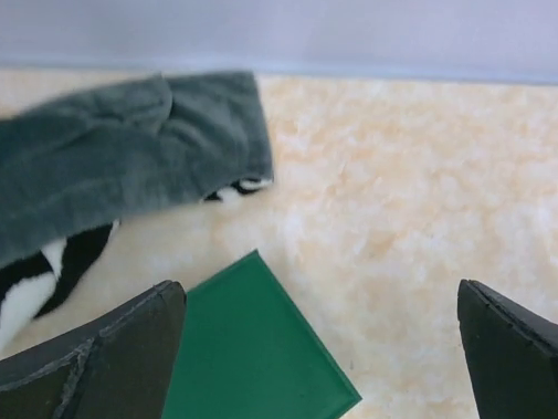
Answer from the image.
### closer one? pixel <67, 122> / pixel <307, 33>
Pixel <67, 122>.

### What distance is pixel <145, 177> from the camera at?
About 50.3cm.

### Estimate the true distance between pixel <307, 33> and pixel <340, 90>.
About 9.2cm.

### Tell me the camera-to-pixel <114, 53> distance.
About 62.3cm.

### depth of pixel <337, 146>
About 62.9cm.

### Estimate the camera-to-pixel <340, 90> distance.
About 66.8cm.

